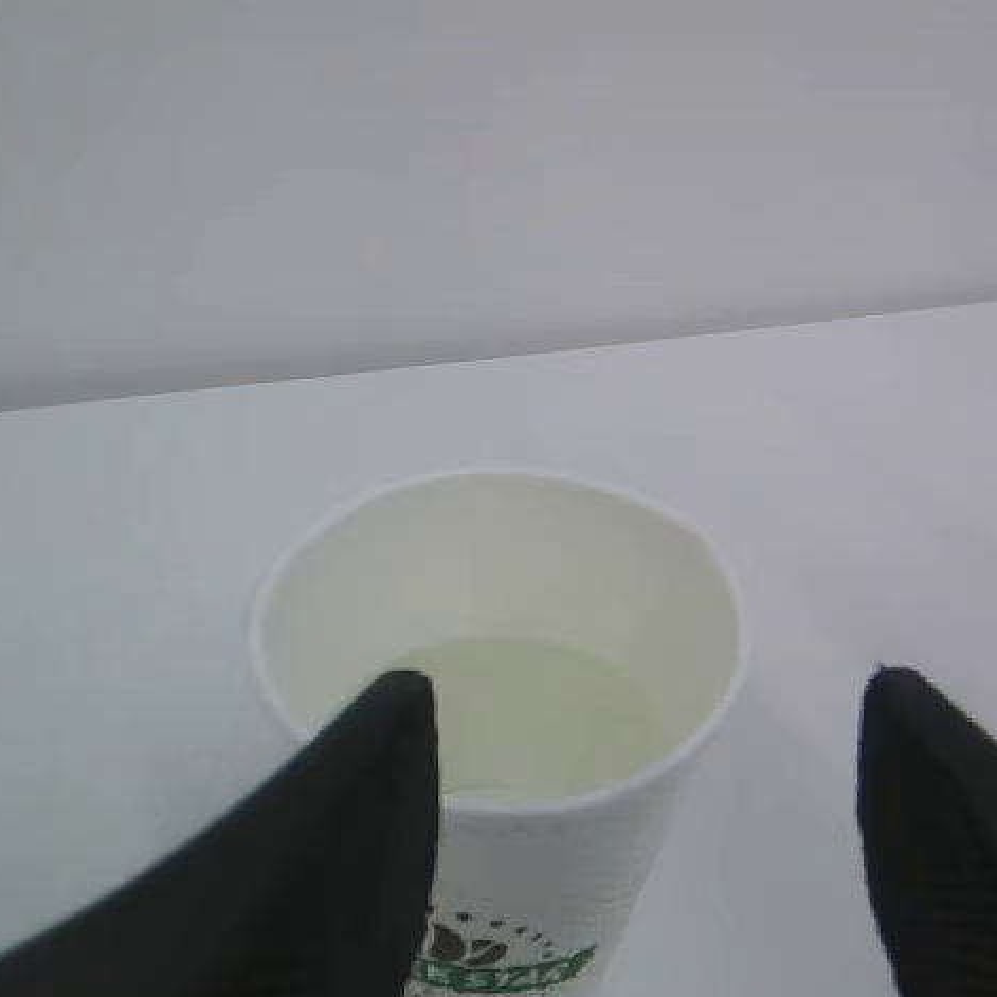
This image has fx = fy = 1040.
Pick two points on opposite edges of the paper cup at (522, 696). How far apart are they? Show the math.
Real size ≈ 9.4 cm
Edges: (427, 479), (624, 927)
Apparent size = √((624 - 427)² + (927 - 479)²) = 489 px
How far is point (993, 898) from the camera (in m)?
0.079
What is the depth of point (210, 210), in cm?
41.9
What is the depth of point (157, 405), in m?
0.431
